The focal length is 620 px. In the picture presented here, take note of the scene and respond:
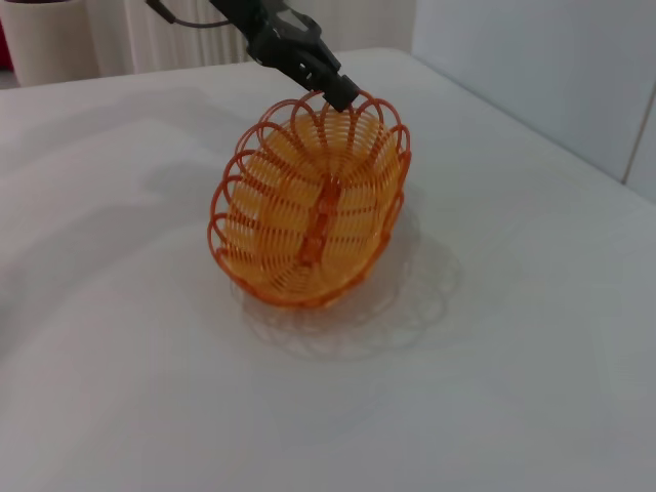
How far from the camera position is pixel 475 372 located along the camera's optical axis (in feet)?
1.115

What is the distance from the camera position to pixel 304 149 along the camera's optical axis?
458mm

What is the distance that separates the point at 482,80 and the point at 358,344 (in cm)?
43.3

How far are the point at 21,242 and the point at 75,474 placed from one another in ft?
0.714

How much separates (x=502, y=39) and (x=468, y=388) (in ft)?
1.421

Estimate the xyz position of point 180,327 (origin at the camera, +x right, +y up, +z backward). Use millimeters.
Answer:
(-92, -48, -370)

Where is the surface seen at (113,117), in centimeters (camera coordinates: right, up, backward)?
(-22.5, 13.2, -63.6)

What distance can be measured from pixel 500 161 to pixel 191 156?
279 mm

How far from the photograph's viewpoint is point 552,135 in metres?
0.598

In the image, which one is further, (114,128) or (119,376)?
(114,128)

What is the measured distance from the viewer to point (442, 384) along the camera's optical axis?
33.3 cm

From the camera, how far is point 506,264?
425mm

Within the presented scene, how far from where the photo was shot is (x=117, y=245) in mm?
441

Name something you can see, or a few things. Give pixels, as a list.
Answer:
- basket (312, 215)

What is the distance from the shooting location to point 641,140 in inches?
19.85

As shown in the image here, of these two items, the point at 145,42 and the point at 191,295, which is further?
the point at 145,42

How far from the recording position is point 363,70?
766 mm

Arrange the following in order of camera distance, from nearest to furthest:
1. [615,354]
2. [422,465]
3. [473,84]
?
[422,465] → [615,354] → [473,84]
